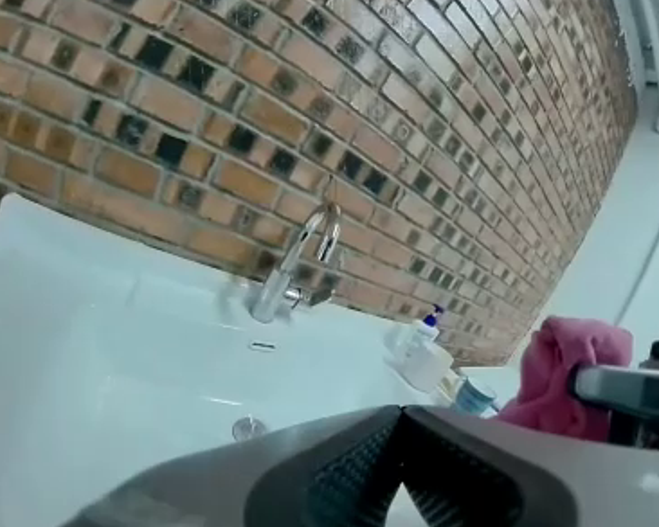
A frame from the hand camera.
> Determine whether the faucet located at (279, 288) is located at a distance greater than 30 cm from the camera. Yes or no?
Yes
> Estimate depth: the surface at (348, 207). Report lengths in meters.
0.569 m
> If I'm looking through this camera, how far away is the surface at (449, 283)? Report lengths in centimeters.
76.8 cm
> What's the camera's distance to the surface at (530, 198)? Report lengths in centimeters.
75.7 cm
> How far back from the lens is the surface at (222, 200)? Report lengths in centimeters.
48.2 cm
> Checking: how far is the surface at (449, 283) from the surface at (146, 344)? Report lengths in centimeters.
74.8 cm
